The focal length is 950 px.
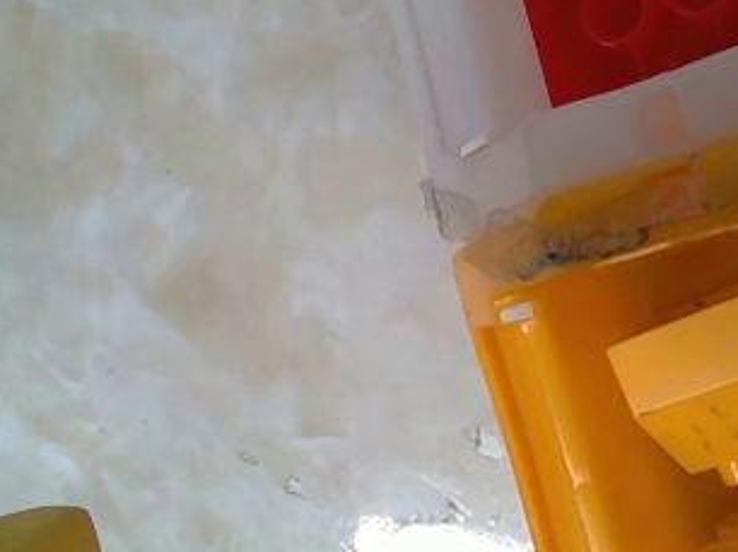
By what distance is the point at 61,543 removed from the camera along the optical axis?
92 mm

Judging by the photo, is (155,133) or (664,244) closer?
(664,244)

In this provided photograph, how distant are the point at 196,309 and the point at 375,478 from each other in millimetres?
66

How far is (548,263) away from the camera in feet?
0.395

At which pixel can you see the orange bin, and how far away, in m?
(531,406), 0.165 m

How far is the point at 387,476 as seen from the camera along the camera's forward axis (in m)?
0.231

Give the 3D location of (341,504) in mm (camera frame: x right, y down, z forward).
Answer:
(-6, 55, 239)

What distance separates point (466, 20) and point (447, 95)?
0.014 metres

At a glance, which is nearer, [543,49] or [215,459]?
[543,49]

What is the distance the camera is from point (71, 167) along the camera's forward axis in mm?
279

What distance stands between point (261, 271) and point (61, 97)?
8.5 cm

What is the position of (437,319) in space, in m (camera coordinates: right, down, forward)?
(0.016, 0.010, 0.221)

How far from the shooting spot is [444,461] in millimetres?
222

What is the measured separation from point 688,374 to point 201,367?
5.57 inches

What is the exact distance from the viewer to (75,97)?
276mm

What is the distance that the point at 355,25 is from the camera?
0.740ft

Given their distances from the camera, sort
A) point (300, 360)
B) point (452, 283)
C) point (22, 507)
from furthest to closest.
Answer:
point (22, 507) → point (300, 360) → point (452, 283)

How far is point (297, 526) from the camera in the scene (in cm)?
24.6
